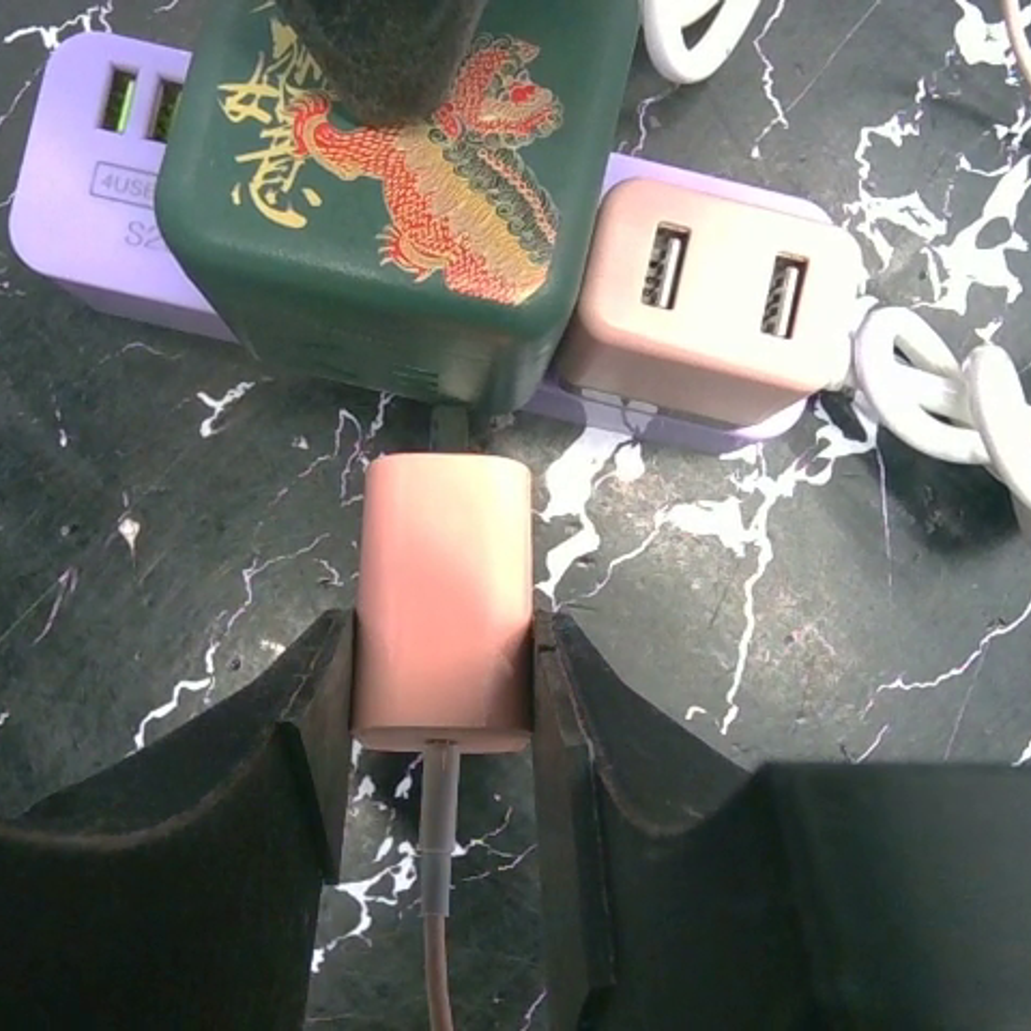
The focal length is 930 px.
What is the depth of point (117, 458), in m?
0.208
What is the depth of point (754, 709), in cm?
21.0
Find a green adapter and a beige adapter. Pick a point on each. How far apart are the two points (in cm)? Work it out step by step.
Green adapter: pixel (381, 245), depth: about 11.7 cm
Beige adapter: pixel (709, 334), depth: about 13.4 cm
Gap across the image: about 4.6 cm
Depth gap = 13.4 - 11.7 = 1.7 cm
Total distance = sqrt(gap across the image^2 + depth gap^2) = sqrt(4.6^2 + 1.7^2) = 4.9 cm
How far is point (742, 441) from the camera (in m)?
0.189
